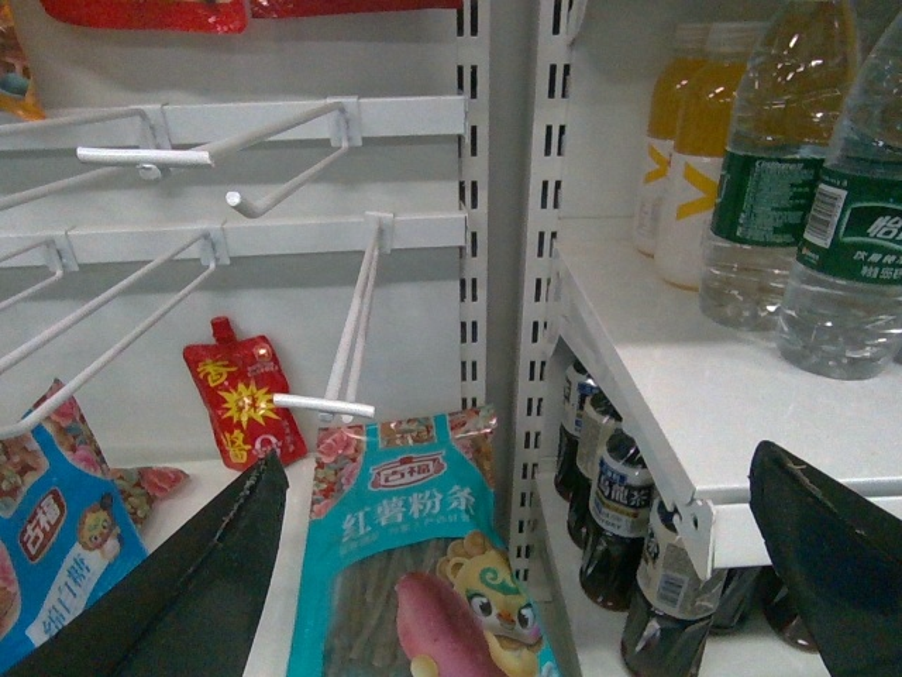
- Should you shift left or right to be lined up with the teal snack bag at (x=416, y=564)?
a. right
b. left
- b. left
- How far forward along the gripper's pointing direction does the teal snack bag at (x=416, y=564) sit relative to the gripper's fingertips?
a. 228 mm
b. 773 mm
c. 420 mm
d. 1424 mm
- a. 228 mm
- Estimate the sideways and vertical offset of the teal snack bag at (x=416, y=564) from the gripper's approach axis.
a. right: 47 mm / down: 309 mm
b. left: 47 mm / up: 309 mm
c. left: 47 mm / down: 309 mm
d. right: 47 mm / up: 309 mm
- c. left: 47 mm / down: 309 mm
